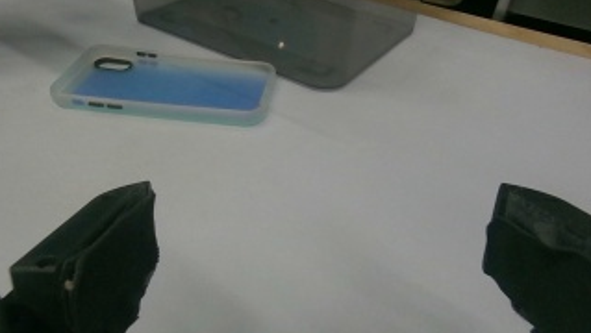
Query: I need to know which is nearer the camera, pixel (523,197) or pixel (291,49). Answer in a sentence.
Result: Of pixel (291,49) and pixel (523,197), the one nearer the lens is pixel (523,197).
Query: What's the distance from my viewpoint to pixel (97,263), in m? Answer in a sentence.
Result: Measured from the camera, pixel (97,263) is 0.064 m away.
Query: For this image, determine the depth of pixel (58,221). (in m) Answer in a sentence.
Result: Looking through the camera, pixel (58,221) is about 0.191 m away.
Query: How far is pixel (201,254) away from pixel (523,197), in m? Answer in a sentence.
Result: Between pixel (201,254) and pixel (523,197), the distance is 0.138 m.
